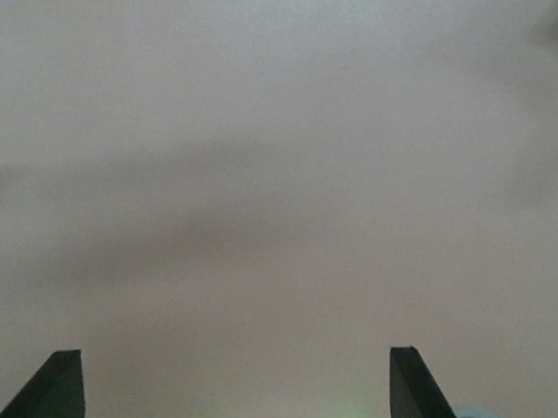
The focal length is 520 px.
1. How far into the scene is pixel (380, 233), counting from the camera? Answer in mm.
667 millimeters
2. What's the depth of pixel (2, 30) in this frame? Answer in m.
0.577 meters
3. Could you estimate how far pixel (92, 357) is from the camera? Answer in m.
0.701 meters
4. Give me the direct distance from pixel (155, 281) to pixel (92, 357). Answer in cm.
14.0 centimeters
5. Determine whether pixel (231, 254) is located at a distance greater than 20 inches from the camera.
Yep
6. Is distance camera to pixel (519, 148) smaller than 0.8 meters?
Yep
